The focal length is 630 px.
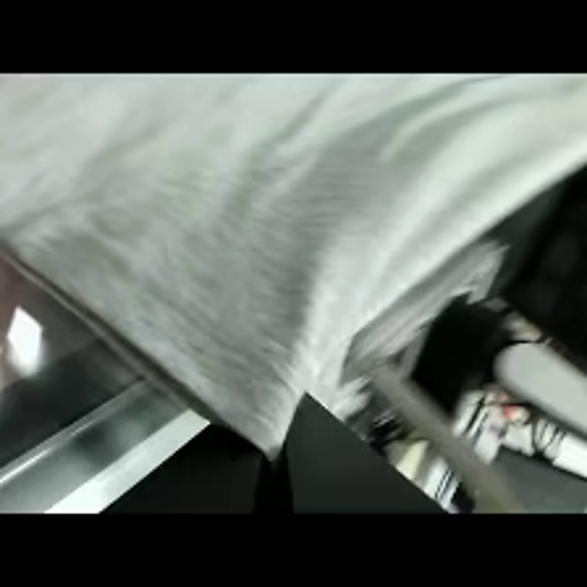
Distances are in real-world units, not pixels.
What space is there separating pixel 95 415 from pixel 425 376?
1.632ft

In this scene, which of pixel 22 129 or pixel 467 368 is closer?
pixel 22 129

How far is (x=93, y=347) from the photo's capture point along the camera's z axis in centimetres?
30.2

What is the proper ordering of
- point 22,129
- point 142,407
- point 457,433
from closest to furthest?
point 22,129
point 142,407
point 457,433

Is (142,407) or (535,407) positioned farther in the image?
(535,407)

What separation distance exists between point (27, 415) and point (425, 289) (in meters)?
0.51

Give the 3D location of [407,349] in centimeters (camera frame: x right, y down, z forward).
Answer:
(15.4, 5.3, 72.6)

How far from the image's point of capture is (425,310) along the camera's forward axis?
27.65 inches

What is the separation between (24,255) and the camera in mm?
239

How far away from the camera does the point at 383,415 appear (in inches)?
31.58

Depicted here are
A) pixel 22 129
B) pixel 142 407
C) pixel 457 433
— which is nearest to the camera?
pixel 22 129

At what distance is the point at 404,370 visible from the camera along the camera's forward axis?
742 mm

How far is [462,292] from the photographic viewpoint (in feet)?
2.58

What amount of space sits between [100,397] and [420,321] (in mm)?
457

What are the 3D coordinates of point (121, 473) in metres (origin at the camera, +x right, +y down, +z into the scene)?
(-0.087, 0.098, 0.363)

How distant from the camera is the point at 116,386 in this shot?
1.078ft

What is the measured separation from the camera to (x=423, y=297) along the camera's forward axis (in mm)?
702

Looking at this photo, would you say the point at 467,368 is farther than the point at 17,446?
Yes

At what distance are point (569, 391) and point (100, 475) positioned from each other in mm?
527

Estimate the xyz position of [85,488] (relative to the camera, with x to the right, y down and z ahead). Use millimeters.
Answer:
(-101, 99, 338)

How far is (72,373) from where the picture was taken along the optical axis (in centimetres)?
29.8

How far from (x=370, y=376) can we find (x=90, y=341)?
0.35 m

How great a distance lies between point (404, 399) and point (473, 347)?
0.17 meters
